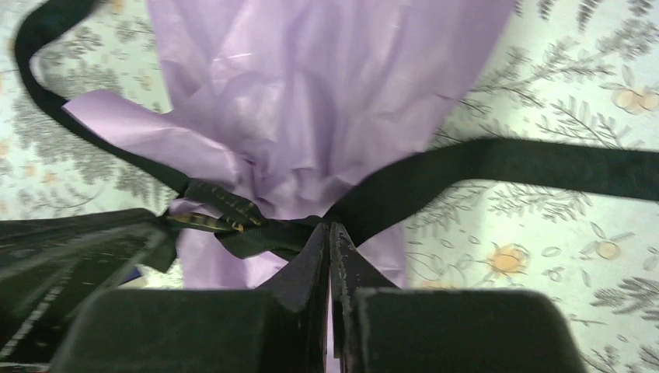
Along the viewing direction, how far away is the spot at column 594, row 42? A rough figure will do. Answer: 164 mm.
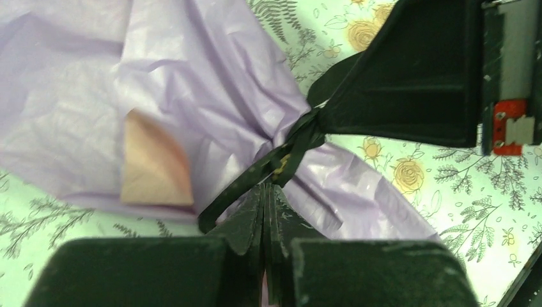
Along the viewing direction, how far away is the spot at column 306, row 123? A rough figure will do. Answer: 161 mm.
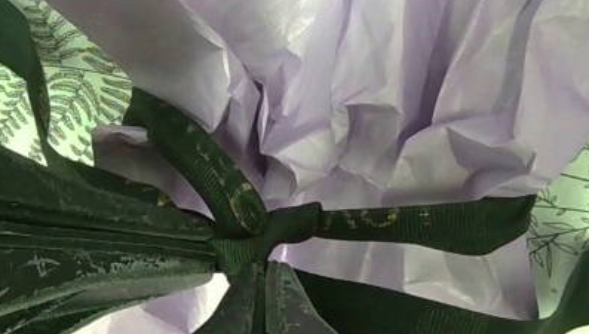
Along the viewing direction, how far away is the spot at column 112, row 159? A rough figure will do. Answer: 183 mm.
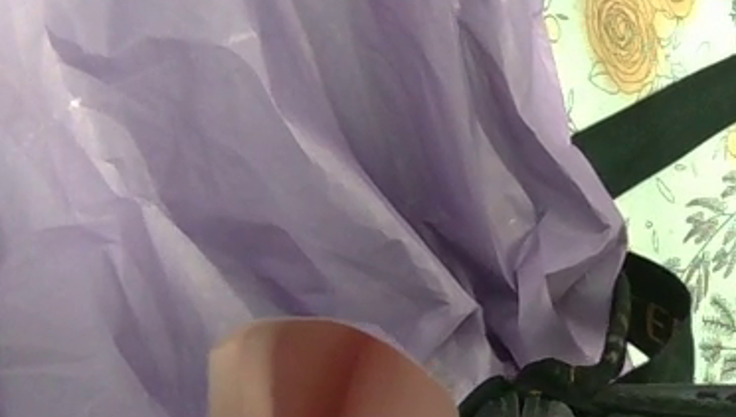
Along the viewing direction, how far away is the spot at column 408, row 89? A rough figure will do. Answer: 166 mm.
